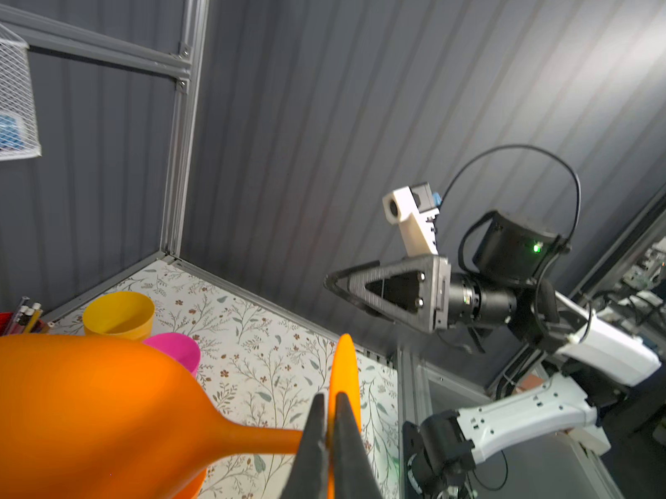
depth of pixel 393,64 around 56.4 cm
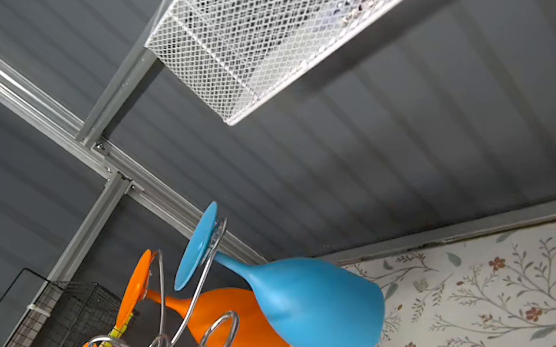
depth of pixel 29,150 around 68.3 cm
